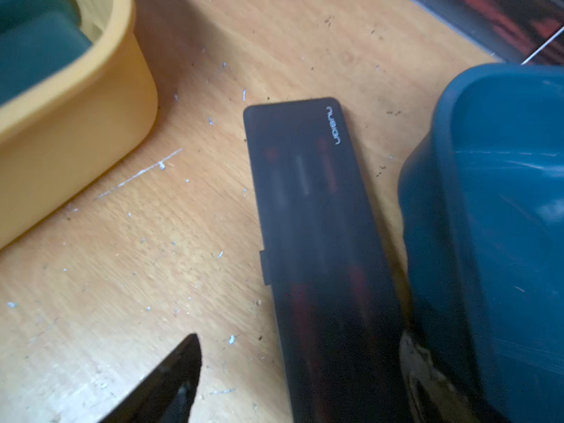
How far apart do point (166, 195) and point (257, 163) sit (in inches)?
2.55

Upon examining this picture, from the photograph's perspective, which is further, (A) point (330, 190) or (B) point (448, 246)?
(A) point (330, 190)

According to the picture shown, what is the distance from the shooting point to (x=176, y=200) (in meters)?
0.161

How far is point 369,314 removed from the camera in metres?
0.129

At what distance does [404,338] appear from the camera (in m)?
0.095

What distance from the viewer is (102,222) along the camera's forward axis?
154 mm

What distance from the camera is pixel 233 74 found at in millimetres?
195

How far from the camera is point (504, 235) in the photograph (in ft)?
0.540

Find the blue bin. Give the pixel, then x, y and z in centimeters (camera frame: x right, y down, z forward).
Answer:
(520,183), at (18.6, -2.1, 17.4)

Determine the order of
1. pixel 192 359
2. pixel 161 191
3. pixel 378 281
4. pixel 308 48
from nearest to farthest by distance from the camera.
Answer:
pixel 192 359, pixel 378 281, pixel 161 191, pixel 308 48

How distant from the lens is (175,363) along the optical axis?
81mm

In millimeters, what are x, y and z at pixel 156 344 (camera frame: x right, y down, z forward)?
(-70, 69, 136)

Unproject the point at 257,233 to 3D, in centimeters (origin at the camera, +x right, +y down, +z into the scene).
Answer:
(-1.6, 1.4, 15.9)

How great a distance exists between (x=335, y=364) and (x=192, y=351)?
7.2 centimetres

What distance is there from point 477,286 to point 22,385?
216mm

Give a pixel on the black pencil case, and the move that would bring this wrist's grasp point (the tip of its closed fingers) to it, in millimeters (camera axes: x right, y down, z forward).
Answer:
(318, 220), offset (13, -45, 50)

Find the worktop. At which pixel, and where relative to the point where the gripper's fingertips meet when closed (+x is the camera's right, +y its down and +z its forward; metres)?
[135,275], offset (-0.097, -0.015, 0.052)

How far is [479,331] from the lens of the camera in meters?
0.079

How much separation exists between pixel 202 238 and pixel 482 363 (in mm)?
145

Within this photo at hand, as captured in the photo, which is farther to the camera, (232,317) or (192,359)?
(232,317)
